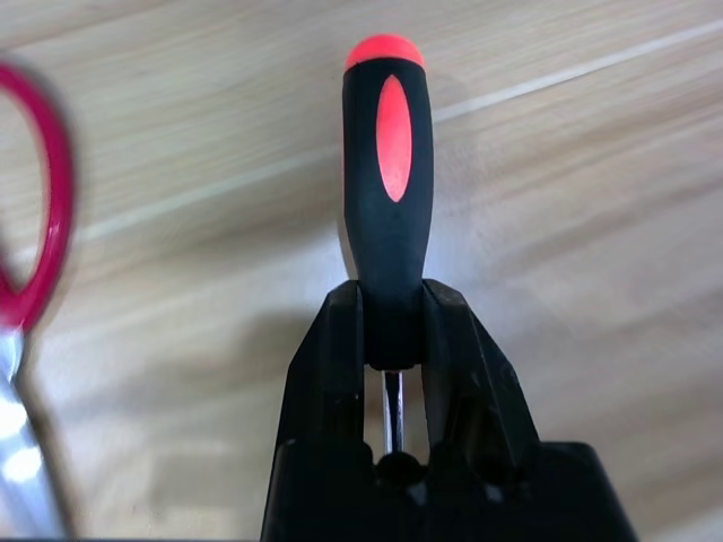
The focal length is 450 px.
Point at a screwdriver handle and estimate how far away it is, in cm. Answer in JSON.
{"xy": [388, 115], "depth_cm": 10.8}
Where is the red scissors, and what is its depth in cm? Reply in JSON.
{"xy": [26, 488], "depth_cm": 11.7}
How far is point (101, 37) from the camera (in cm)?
13.9
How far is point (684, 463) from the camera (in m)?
0.117
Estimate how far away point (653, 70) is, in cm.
13.5
